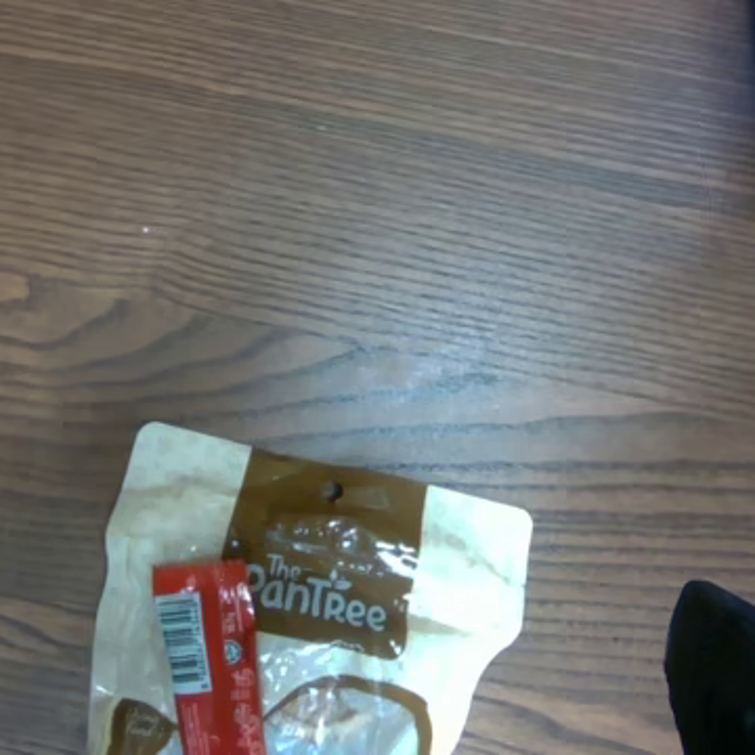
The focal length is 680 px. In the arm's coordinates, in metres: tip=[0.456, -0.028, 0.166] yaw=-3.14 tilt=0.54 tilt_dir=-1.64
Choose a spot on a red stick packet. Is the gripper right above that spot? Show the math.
Red stick packet: at (202, 596)
Spot straight below the gripper: (277, 504)
Gap right in the picture ~ -0.025 m
Gap up in the picture ~ -0.030 m
Picture right, in the arm's axes = (cos(yaw), sin(yaw)) = (cos(-3.14), sin(-3.14)) = (-1.000, -0.002)
Picture up, in the arm's axes = (-sin(yaw), cos(yaw)) = (0.002, -1.000)
Move = gap right * picture right + gap up * picture up = -0.025 * (-1.000, -0.002) + (-0.030) * (0.002, -1.000) = (0.025, 0.030) m
New position = tip + move = (0.456, -0.028) + (0.025, 0.030) = (0.481, 0.002) m
Distance to move = sqrt(0.025**2 + 0.030**2) = 0.039 m
Lined up (within 0.02 m)? 0.039 >= 0.02, so no
